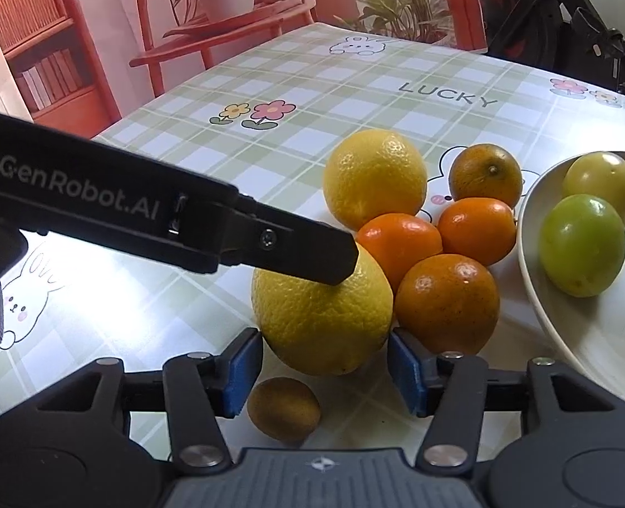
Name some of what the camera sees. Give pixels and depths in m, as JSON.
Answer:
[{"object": "small brown fruit", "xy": [284, 410], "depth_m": 0.145}]

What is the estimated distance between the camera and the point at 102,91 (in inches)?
29.72

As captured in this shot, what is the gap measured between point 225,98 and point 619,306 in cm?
38.4

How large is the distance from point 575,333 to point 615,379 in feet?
0.10

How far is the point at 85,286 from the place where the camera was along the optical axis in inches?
9.39

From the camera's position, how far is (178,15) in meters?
0.73

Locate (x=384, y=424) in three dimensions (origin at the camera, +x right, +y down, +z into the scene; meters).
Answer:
(0.028, 0.068, 0.154)

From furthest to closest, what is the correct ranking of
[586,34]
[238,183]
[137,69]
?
[137,69] > [586,34] > [238,183]

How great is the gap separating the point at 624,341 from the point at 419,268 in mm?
107

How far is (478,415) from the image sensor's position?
6.9 cm

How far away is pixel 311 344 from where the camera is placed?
127 mm

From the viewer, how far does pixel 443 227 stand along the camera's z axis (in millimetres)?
192

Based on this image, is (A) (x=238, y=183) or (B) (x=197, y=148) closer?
(A) (x=238, y=183)

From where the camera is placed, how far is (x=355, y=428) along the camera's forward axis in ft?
0.51

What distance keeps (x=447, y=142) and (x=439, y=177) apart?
0.04 metres

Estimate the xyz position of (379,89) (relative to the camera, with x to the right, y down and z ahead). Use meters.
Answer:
(0.061, -0.151, 0.361)

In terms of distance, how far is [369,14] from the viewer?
0.92 metres

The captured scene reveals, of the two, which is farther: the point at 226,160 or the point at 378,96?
the point at 378,96
